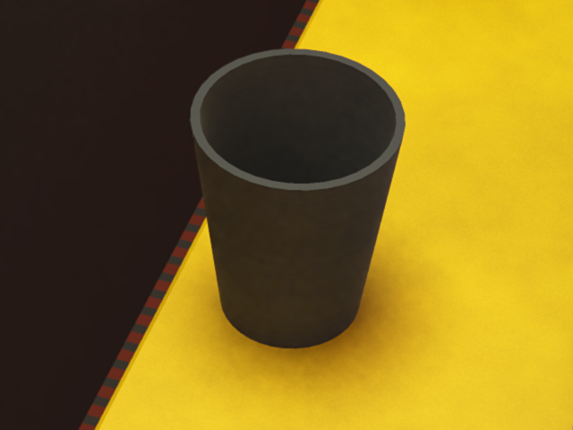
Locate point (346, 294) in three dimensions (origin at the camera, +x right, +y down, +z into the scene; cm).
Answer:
(2.0, 2.6, 75.6)

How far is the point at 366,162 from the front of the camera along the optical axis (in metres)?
0.761

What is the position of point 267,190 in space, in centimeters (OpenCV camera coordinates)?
(-0.6, -0.8, 70.7)

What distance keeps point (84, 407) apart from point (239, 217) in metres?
1.173

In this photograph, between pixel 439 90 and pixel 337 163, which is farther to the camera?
pixel 439 90

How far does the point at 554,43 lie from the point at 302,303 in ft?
0.653

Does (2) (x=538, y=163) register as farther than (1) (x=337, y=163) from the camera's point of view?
Yes

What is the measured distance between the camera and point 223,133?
0.755 meters

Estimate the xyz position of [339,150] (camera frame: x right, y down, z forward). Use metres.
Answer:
(0.018, -0.022, 0.769)

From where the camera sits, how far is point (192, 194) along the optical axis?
80.68 inches

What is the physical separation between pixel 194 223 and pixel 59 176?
0.402 metres

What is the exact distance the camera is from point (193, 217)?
2.064m

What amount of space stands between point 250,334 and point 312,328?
0.074 ft

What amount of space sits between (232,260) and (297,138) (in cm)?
5.4

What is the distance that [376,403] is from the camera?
752 millimetres

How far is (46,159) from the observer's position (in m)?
1.626

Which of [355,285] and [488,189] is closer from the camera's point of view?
[355,285]

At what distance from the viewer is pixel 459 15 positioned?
2.962ft

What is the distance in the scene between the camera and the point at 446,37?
0.893m

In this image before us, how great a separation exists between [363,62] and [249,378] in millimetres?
172

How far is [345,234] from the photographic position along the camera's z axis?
728 mm
